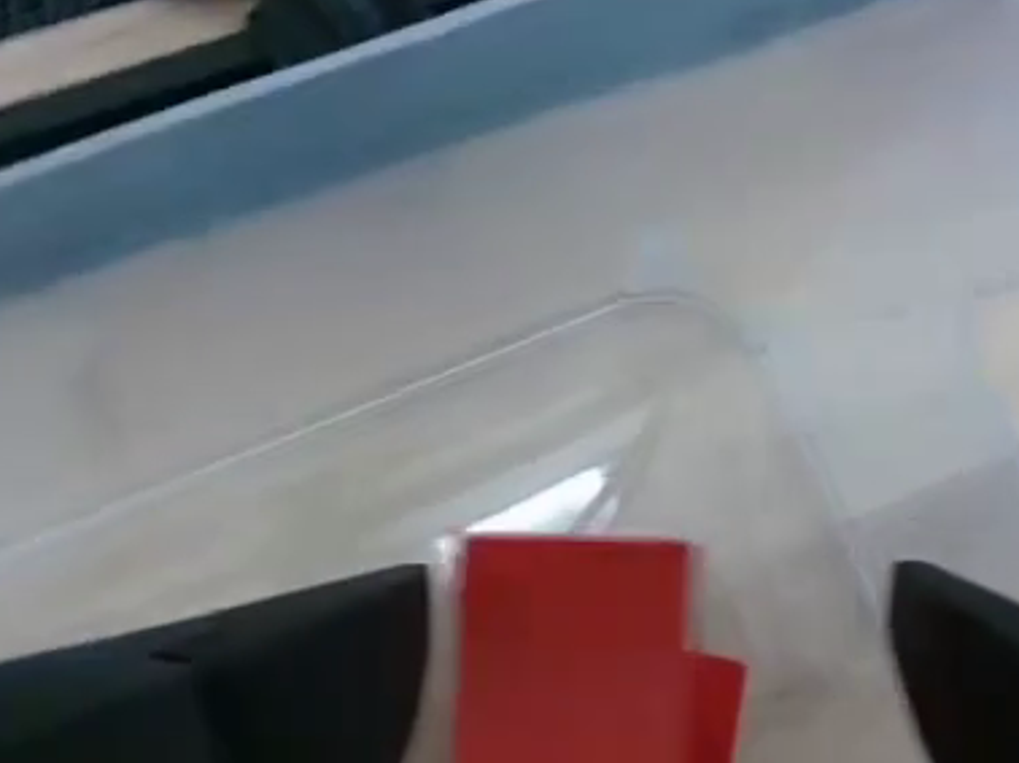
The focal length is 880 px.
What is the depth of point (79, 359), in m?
0.159
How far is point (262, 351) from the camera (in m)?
0.162
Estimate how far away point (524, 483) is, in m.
0.162
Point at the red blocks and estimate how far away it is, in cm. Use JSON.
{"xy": [580, 702], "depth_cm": 13.1}
